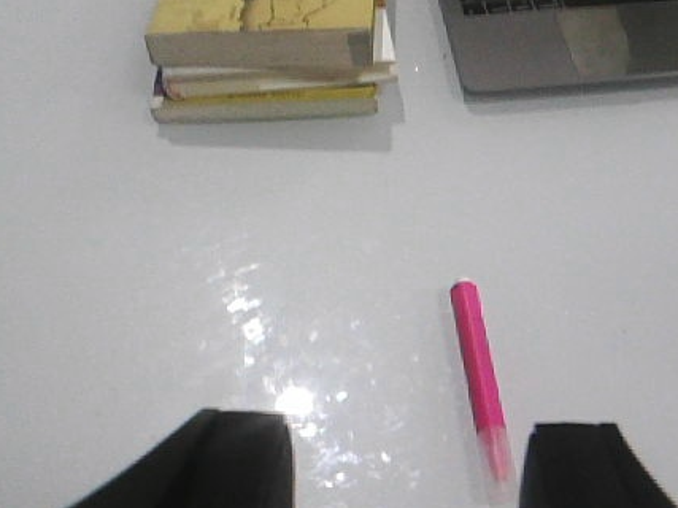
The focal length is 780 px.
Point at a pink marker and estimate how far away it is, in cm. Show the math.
Position in the image: (485, 399)
Edges: (460, 280), (504, 496)
Size in pixels = √((504 - 460)² + (496 - 280)²) = 220 px
Actual size ≈ 12.1 cm
Distance from the camera = focal length · actual size / size in pixels = 780 · 12.1 / 220 = 42.9 cm
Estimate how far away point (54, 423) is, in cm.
39.8
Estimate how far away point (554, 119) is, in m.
0.544
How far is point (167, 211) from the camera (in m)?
0.489
